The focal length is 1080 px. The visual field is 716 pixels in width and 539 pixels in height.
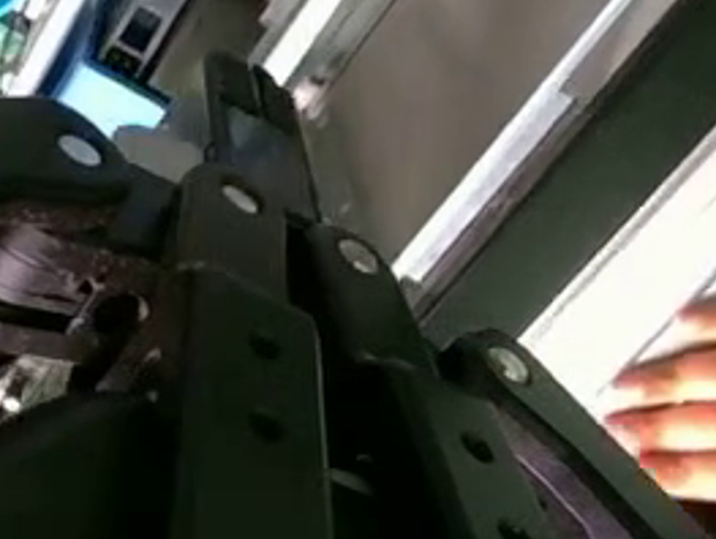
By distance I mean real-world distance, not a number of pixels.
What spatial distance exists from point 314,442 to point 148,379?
0.056ft

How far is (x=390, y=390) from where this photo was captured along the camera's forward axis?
4.10 inches

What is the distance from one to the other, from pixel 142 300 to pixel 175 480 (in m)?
0.042

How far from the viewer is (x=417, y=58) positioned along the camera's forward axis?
311 millimetres

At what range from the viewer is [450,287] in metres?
0.207

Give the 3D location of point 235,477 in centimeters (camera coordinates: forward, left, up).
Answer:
(7.8, 0.9, -1.5)

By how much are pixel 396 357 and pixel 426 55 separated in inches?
8.05

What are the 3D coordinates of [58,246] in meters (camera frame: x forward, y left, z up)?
(0.106, 0.030, 0.002)

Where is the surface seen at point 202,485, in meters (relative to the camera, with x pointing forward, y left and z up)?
(0.075, 0.011, -0.015)

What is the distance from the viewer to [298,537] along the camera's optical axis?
0.076 metres

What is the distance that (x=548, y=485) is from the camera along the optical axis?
11.9 centimetres

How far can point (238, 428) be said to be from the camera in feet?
0.271

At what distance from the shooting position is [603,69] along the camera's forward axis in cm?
19.2

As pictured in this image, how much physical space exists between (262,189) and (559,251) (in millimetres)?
92

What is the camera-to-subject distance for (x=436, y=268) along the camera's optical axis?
0.210 meters

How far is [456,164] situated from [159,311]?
0.166 m

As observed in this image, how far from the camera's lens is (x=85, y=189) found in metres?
0.107
